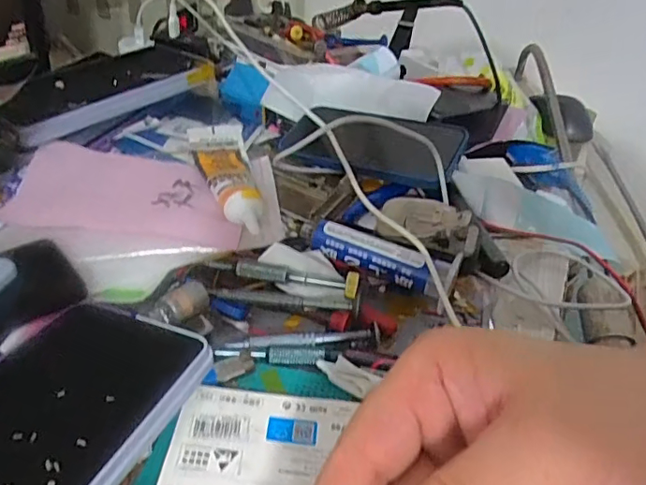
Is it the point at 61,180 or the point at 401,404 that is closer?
the point at 401,404

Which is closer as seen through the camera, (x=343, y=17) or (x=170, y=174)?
(x=170, y=174)

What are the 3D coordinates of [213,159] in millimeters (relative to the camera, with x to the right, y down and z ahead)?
(-90, -68, 433)

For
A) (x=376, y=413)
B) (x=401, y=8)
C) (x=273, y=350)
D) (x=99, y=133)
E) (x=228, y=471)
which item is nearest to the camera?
(x=376, y=413)

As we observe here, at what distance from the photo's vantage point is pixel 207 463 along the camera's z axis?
0.248m

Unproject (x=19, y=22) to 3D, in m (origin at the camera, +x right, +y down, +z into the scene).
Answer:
(-0.268, -0.193, 0.462)

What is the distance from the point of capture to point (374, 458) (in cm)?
15.9

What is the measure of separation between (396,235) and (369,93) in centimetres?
19.6

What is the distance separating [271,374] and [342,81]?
32.8 cm

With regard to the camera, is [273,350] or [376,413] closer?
[376,413]

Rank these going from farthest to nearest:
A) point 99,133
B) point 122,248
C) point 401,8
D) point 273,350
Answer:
point 401,8 > point 99,133 > point 122,248 > point 273,350

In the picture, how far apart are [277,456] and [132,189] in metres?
0.226

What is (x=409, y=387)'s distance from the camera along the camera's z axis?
168 mm

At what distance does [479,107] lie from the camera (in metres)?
0.545

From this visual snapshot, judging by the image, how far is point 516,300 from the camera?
386 mm

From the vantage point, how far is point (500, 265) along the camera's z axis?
1.277 feet

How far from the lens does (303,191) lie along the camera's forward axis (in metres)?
0.438

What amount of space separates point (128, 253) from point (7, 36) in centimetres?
26.0

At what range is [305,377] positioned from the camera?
0.304m

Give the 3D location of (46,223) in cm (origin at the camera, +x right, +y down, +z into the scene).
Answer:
(-18.7, -1.3, 35.3)

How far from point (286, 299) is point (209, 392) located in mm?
81

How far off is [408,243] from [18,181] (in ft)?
0.939

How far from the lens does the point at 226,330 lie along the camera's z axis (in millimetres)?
335
